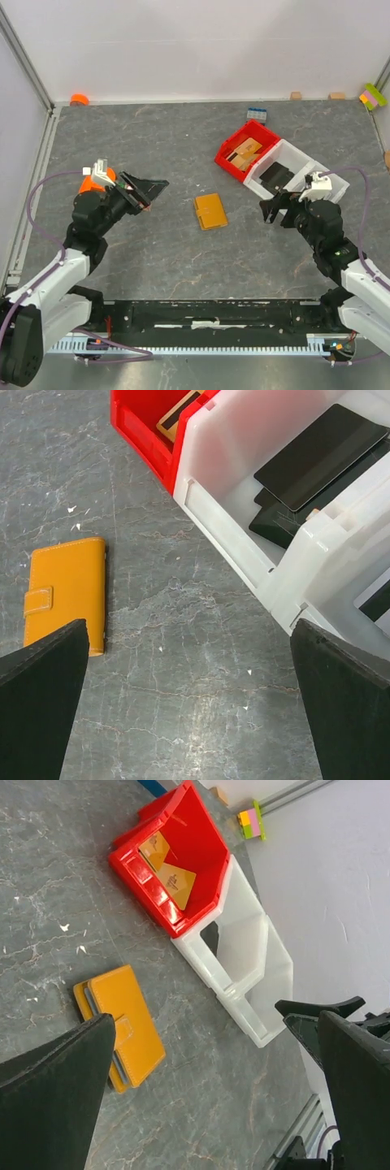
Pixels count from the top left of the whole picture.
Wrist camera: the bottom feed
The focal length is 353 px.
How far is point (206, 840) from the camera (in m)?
0.506
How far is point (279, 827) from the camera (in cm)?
88.1
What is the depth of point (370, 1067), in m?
0.097
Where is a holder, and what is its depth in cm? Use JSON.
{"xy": [125, 1024], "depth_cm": 32.0}
